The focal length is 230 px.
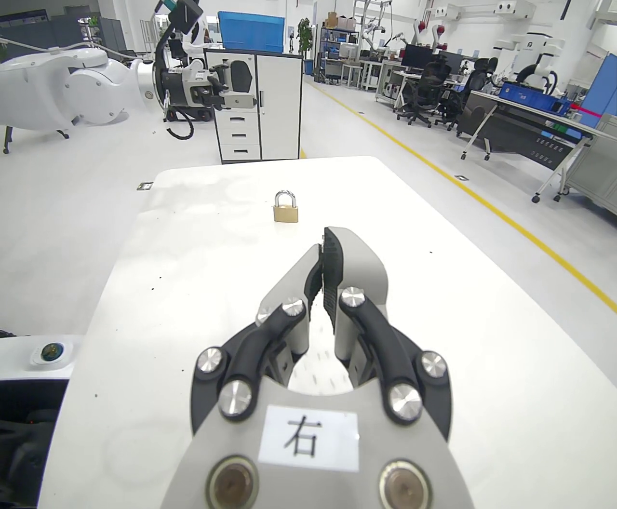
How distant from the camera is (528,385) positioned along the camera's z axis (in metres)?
0.228

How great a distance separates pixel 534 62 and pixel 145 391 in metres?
4.678

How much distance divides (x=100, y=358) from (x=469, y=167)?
11.013 ft

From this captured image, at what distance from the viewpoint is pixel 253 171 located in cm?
59.1

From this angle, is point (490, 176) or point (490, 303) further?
point (490, 176)

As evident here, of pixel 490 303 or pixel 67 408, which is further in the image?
pixel 490 303

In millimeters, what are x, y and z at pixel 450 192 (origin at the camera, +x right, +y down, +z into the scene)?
(1344, -471, 2137)

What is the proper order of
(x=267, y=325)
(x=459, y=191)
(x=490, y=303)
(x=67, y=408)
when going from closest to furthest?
(x=267, y=325), (x=67, y=408), (x=490, y=303), (x=459, y=191)

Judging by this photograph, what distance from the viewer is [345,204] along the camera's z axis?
19.09 inches

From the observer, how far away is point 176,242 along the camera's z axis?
15.15 inches

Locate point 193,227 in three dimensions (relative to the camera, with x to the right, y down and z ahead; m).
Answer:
(-0.206, -0.028, 0.415)

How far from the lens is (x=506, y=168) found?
268.2cm

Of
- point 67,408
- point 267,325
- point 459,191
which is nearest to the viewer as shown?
point 267,325

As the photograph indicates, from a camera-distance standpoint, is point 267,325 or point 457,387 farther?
point 457,387

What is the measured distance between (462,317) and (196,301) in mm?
345

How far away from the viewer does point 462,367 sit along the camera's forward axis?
243mm

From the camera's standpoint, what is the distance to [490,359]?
24.9 cm

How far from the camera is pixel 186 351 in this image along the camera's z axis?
250mm

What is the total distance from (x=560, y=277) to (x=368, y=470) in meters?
2.078

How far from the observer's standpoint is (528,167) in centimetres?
276.2

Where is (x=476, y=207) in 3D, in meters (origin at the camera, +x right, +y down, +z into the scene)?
(1.473, -0.311, 1.966)

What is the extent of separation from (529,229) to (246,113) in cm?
244.3

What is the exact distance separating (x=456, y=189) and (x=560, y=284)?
1164mm
